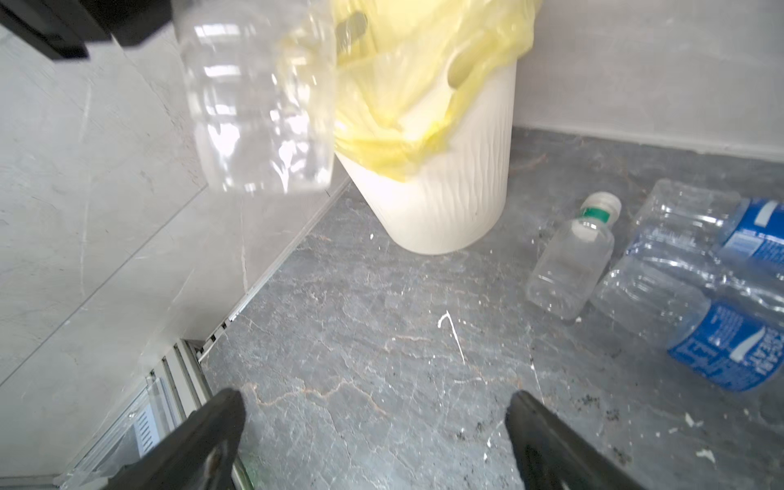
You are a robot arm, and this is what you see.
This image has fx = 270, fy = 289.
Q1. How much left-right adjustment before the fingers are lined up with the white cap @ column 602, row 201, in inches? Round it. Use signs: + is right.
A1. 12

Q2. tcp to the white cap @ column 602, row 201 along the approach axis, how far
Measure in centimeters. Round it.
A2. 27

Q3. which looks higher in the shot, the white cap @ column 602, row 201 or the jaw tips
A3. the white cap @ column 602, row 201

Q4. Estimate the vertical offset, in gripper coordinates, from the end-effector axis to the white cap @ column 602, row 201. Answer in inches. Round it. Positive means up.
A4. -1

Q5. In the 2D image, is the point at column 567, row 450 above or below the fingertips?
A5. below

